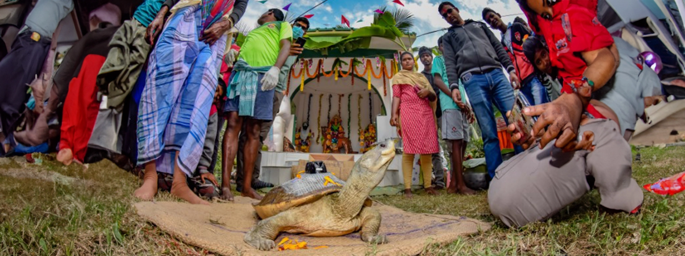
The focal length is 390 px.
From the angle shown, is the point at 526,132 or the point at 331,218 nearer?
the point at 526,132

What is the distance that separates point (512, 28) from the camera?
2.99 m

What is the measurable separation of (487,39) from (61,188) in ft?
10.7

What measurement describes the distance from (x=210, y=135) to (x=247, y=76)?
1.83ft

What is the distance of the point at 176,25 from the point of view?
2.55 metres

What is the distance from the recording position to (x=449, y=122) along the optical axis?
3797 mm

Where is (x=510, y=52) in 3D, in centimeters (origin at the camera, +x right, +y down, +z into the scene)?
(139, -62, 322)

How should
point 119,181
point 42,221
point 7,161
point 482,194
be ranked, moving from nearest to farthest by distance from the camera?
point 42,221
point 7,161
point 119,181
point 482,194

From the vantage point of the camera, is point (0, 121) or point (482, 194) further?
point (482, 194)

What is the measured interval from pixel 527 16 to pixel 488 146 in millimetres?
1347

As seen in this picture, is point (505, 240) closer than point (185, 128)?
Yes

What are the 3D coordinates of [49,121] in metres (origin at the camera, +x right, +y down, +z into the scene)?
(-1.55, -0.04, 2.07)

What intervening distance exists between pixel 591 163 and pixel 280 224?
4.15ft

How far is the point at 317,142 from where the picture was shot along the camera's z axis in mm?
11672

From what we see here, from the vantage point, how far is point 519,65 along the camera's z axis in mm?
2992

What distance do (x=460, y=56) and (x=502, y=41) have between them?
0.37m

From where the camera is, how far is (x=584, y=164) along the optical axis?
150cm

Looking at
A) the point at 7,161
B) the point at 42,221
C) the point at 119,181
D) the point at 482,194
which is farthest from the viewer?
the point at 482,194

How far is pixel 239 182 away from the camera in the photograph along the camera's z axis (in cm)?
361

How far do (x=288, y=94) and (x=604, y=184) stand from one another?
310 inches

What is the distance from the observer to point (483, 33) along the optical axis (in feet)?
11.5

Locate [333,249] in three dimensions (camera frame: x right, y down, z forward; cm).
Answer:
(-3, 45, 145)

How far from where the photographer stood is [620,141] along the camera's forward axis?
148 centimetres
